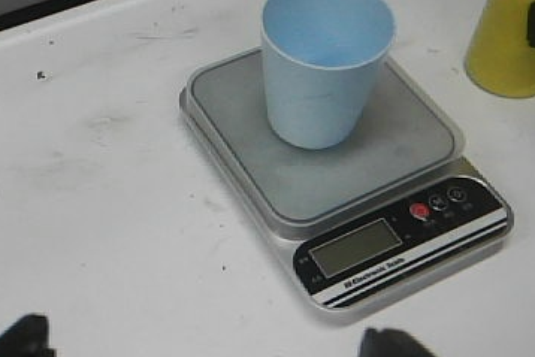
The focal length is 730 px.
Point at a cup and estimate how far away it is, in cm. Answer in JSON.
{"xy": [328, 27], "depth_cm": 45.0}
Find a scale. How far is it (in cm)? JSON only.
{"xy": [366, 218], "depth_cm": 45.0}
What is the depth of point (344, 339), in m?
0.43
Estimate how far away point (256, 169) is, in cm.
45.2
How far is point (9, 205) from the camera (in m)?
0.48
